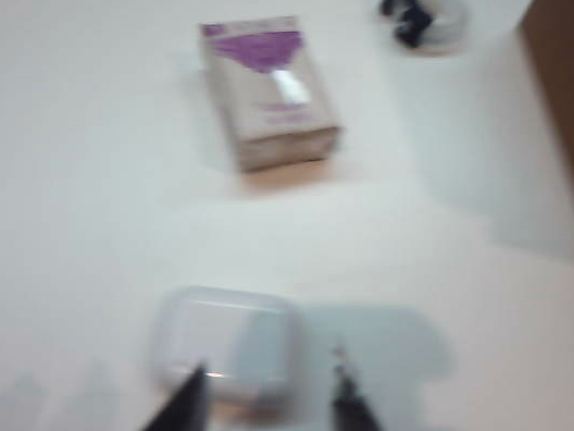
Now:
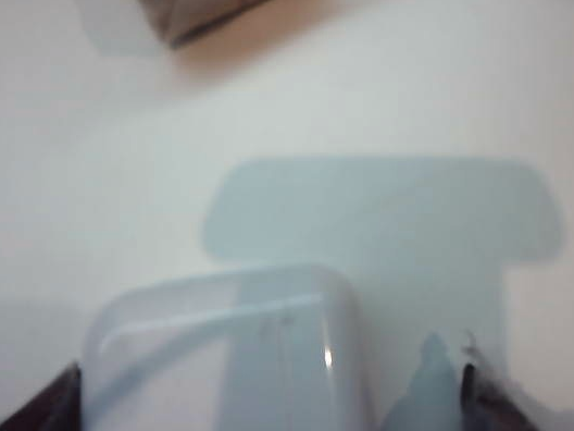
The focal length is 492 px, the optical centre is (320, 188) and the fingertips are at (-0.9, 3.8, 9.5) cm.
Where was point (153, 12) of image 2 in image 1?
[239, 158]
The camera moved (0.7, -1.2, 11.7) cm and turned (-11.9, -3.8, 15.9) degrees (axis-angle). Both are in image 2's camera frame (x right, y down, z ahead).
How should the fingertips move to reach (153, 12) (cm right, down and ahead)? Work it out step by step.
Match in image 1: (239, 158)
Lens distortion: small
With the camera's turn undone = (239, 158) rotated by (11.9, 3.8, -15.9) degrees = (250, 74)
Disparity in x = 250 − 153 = 97 px
Pixels from centre = 250 − 320 = -70 px
Depth = (focal length × move right − pixels from centre × move ahead) ÷ disparity = (492 × 0.7 − (-70) × 11.7) ÷ 97 = (344.4 − (-819)) ÷ 97 = 1163.4 ÷ 97 = 12.0 cm
Right of the camera = (x − centre x) × depth ÷ focal length = (153 − 320) × 12.0 ÷ 492 = -4.1 cm
Down from the camera = (y − centre y) × depth ÷ focal length = (12 − 188) × 12.0 ÷ 492 = -4.3 cm
Offset = (right, down, depth) − fingertips = (-4.1, -4.3, 12.0) − (-0.9, 3.8, 9.5) = (-3.2, -8.1, 2.5) cm
Would closing now pinch that exact spot? no
